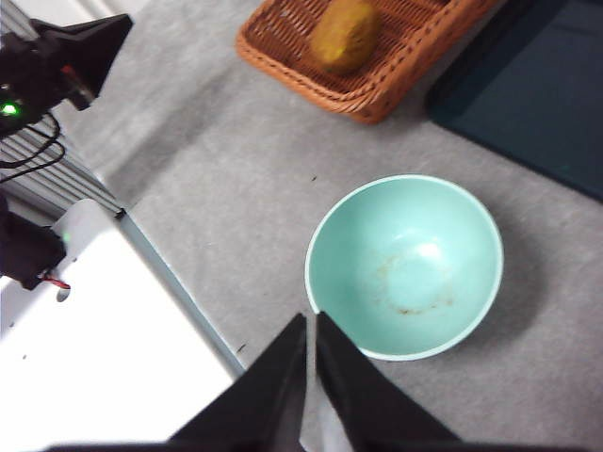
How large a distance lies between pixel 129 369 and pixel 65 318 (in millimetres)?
105

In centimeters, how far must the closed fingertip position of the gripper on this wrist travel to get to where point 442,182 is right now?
17.5

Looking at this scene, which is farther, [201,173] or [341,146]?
[201,173]

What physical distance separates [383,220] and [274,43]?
0.781 ft

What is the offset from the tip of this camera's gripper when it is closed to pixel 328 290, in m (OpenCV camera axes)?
(0.012, 0.016, 0.170)

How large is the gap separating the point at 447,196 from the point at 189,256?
0.240 meters

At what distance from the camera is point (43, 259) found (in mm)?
438

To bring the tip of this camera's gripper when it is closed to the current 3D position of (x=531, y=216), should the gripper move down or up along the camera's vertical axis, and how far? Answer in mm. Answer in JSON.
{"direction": "up", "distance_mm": 36}

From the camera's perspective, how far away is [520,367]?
25.6cm

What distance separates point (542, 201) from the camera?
11.60 inches

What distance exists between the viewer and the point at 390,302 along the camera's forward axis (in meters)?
0.305

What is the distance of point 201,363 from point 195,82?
1.107 ft

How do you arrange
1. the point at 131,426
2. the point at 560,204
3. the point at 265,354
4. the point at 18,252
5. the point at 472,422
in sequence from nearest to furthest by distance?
the point at 265,354
the point at 472,422
the point at 560,204
the point at 131,426
the point at 18,252

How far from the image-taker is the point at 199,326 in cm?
36.2

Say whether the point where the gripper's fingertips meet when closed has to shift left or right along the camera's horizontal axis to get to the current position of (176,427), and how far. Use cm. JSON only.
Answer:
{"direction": "left", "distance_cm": 10.1}

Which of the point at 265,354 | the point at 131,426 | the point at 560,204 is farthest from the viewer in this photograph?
the point at 131,426

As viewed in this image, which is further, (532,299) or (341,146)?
(341,146)

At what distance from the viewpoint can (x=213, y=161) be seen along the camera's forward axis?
44.2cm

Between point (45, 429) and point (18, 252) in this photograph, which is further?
point (18, 252)

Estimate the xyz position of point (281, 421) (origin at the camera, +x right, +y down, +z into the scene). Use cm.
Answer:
(-0.5, 3.6, 7.8)

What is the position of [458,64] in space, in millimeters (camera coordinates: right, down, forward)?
(129, -139, 370)

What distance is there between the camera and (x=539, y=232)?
286 millimetres

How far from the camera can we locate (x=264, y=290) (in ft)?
1.146

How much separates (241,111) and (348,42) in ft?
0.470

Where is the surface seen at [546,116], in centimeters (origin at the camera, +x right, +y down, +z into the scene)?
(17.6, -8.1, 31.7)

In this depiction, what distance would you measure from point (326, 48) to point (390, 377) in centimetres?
28.0

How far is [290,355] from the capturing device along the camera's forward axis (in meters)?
0.094
